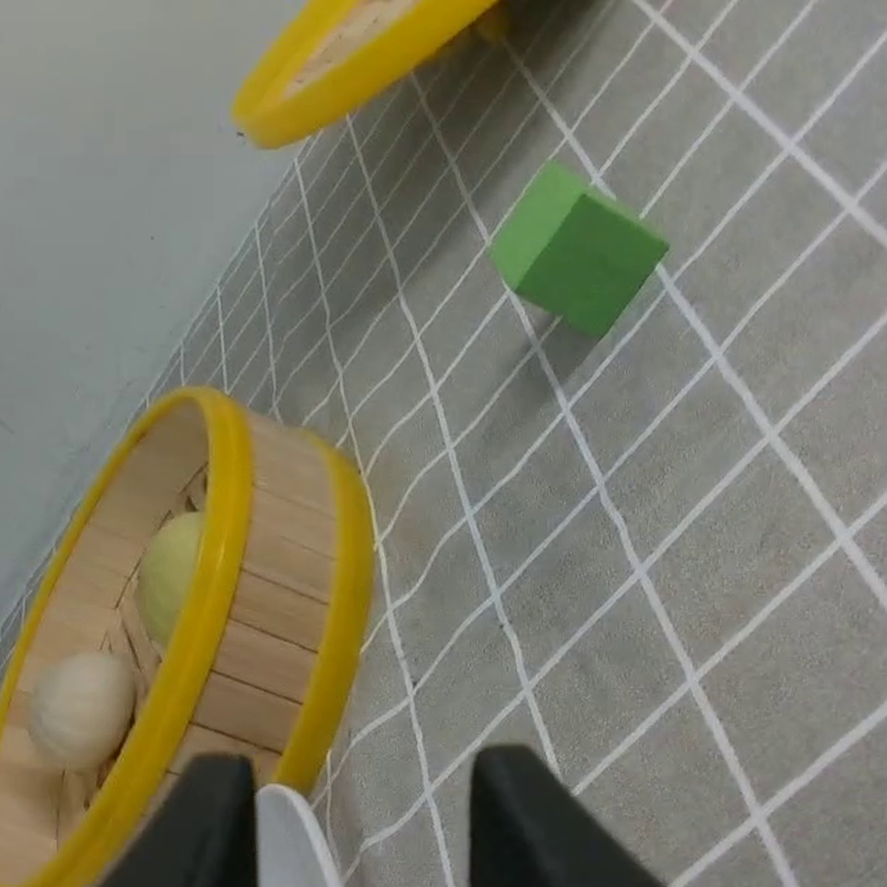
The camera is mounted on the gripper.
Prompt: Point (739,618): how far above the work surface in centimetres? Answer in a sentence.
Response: Its height is 0.0 cm.

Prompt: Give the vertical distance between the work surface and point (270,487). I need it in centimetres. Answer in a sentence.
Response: Its height is 4.5 cm.

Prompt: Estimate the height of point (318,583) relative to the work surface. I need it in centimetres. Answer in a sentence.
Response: It's 2.1 cm up.

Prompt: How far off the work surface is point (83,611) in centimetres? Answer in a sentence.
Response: It's 4.5 cm up.

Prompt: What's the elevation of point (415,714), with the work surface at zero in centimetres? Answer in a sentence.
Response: It's 0.0 cm up.

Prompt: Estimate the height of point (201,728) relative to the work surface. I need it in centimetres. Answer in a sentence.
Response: It's 4.7 cm up.

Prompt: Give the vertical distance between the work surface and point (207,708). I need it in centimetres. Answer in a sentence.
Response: It's 4.8 cm up.

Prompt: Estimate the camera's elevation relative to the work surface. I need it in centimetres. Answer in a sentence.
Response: It's 21.0 cm up.

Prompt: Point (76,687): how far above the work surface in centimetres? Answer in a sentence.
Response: Its height is 5.5 cm.

